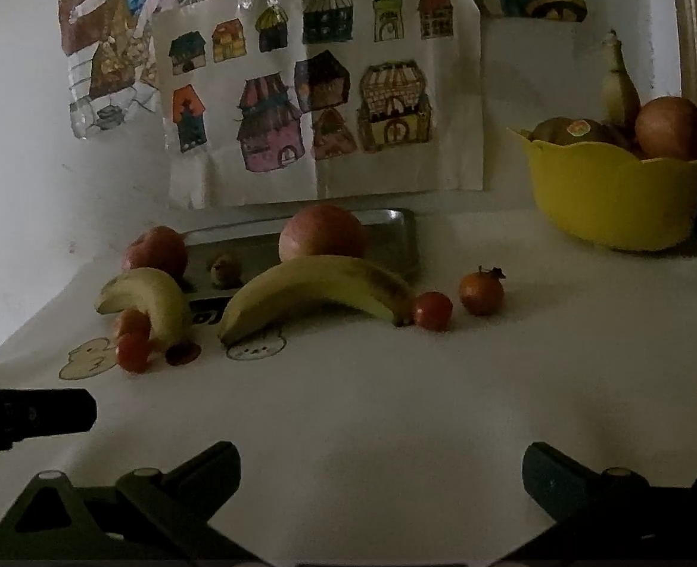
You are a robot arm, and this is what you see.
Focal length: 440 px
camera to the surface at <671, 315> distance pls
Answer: 24.8 centimetres
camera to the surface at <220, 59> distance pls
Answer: 45.7 centimetres
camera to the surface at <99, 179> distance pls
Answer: 52.6 centimetres
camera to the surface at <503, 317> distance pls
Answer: 27.9 centimetres
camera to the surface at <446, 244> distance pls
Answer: 41.9 centimetres
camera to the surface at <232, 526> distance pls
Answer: 15.6 centimetres
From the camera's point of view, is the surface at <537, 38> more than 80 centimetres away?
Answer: No
